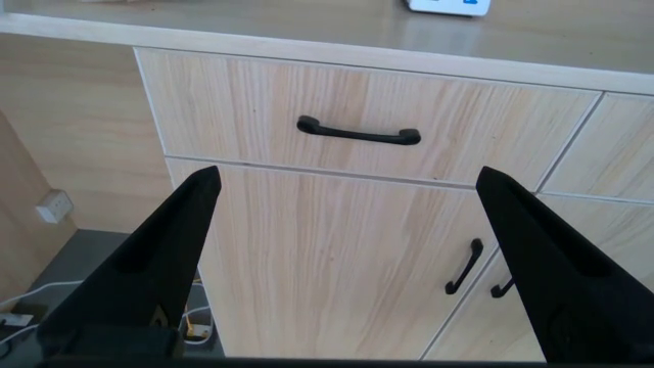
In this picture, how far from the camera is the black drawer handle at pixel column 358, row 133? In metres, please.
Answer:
0.347m
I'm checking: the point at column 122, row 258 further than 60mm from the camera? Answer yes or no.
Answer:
yes
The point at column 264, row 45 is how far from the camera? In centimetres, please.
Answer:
31.0cm
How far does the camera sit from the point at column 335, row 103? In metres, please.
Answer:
0.343m
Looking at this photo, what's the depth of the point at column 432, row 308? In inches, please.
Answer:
23.3in
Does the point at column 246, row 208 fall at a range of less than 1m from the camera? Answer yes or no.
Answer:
yes
